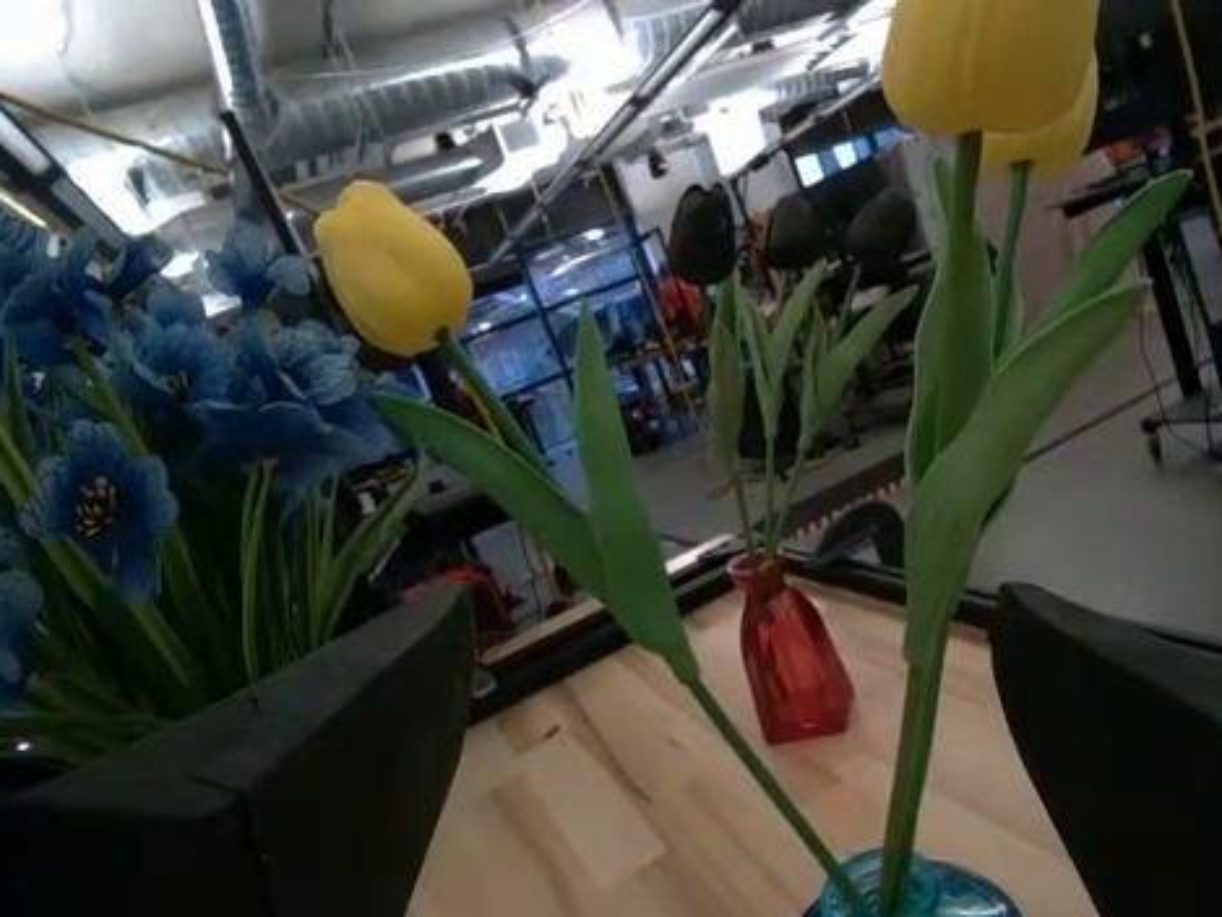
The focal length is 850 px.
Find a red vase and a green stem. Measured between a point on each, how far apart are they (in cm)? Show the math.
Red vase: at (790, 655), depth ≈ 50.0 cm
Green stem: at (819, 850), depth ≈ 23.1 cm
Offset across the image ≈ 3.3 cm
Depth offset = 50.0 − 23.1 = 26.9 cm
Distance = √(offset across the image² + depth offset²) = √(3.3² + 26.9²) = 27.1 cm
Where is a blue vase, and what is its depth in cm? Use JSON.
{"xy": [941, 889], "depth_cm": 22.8}
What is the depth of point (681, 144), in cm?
533.4
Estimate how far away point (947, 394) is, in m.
0.183
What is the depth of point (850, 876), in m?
0.231
